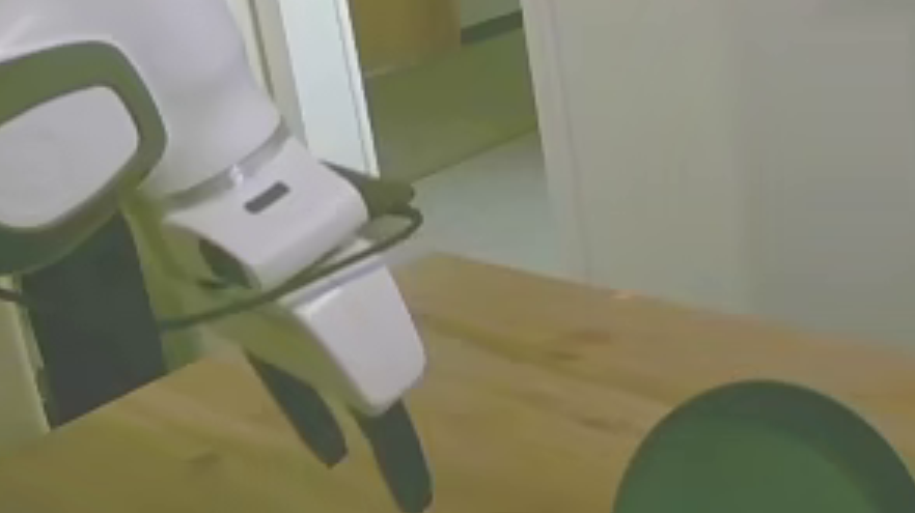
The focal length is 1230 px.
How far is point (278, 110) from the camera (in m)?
0.597
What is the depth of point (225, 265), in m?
0.562
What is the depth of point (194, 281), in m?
0.682
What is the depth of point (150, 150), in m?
0.523
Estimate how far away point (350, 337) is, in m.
0.557
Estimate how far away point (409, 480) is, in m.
0.646
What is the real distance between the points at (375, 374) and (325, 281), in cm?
5.0
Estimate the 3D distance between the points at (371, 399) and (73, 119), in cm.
18.3
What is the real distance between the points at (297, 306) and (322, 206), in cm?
4.6
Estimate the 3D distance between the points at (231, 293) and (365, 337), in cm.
11.6
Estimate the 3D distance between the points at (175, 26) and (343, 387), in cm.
18.5
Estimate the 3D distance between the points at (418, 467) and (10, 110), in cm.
28.6
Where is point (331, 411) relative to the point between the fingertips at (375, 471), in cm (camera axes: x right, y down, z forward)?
-3.0, -2.8, 2.3
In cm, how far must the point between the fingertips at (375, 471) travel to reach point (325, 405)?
5.0
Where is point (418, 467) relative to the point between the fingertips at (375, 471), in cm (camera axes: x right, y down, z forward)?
3.1, -1.4, -4.3
